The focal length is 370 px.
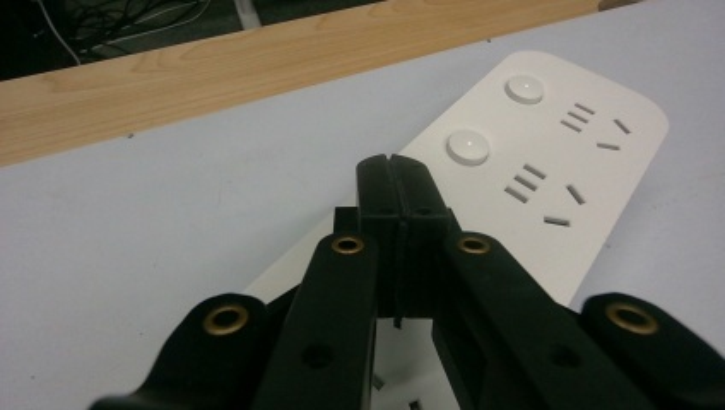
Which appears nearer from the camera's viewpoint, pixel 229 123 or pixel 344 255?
pixel 344 255

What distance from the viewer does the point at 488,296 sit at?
0.06 metres

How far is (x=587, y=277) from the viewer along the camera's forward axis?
140 millimetres

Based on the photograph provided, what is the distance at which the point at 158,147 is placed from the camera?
0.547 ft

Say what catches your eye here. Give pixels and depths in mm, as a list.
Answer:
- power strip (549,163): 126 mm

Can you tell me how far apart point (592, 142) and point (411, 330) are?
0.10 m

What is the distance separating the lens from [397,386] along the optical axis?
0.08m

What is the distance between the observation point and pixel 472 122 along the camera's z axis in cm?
13.6

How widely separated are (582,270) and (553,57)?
0.10 meters

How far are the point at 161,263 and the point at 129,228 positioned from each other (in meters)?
0.02

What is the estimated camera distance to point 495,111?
0.14 m

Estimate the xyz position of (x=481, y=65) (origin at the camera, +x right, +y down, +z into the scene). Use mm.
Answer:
(67, -79, 209)

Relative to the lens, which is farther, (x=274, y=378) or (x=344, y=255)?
(x=344, y=255)

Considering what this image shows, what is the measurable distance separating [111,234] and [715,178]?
0.857ft

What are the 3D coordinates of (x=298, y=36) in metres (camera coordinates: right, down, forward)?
(-0.044, -0.117, 0.256)

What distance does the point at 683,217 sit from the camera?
0.16 m

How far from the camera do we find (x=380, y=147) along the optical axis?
17.1 cm

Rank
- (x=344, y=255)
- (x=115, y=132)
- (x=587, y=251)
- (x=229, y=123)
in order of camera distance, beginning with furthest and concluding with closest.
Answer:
(x=115, y=132), (x=229, y=123), (x=587, y=251), (x=344, y=255)
